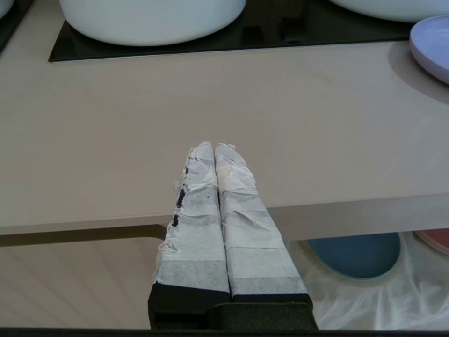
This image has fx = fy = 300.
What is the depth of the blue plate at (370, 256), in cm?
62.7
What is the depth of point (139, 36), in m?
0.423
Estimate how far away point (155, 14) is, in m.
0.397
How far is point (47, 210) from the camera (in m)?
0.276
